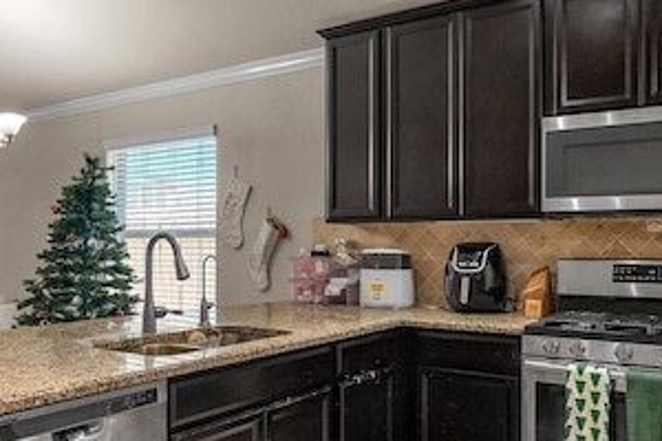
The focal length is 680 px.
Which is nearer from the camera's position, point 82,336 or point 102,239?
point 82,336

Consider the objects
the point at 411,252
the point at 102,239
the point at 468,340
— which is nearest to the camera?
the point at 468,340

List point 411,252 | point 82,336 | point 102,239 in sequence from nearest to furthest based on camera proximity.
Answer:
point 82,336 < point 411,252 < point 102,239

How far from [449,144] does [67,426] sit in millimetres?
2318

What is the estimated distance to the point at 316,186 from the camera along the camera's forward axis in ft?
13.6

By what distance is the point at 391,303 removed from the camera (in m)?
3.62

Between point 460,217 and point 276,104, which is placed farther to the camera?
point 276,104

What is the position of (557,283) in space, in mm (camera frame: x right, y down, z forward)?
(1078, 311, 3353)

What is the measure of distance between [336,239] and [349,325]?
1.28 m

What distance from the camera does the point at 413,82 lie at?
3507mm

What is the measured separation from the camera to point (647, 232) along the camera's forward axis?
321cm

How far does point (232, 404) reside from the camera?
2.18m

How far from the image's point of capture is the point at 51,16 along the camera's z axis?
3955 millimetres

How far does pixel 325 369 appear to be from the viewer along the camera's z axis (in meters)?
2.64

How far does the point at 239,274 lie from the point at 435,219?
5.29 ft

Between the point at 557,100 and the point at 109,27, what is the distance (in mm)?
2541

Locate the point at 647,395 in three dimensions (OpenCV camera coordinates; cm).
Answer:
(113, 63, 248)

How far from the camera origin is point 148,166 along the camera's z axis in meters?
5.03

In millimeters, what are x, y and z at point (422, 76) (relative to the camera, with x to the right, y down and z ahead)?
(441, -704, 3485)

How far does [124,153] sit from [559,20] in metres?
3.30

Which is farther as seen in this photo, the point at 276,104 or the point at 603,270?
the point at 276,104

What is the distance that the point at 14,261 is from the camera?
5801 millimetres

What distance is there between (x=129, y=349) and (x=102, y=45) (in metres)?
2.53
